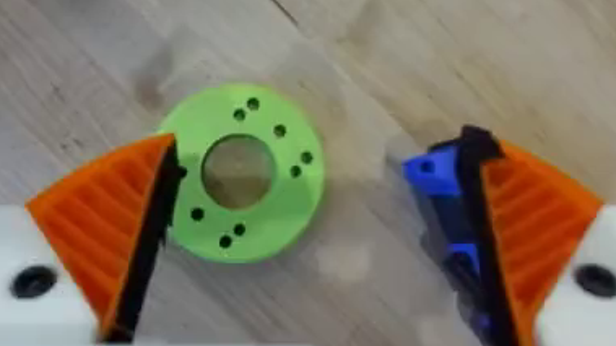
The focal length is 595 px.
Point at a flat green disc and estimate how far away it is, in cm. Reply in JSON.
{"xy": [241, 173], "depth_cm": 30.5}
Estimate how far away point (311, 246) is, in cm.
31.5
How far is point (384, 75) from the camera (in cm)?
33.3
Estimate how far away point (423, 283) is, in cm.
32.6
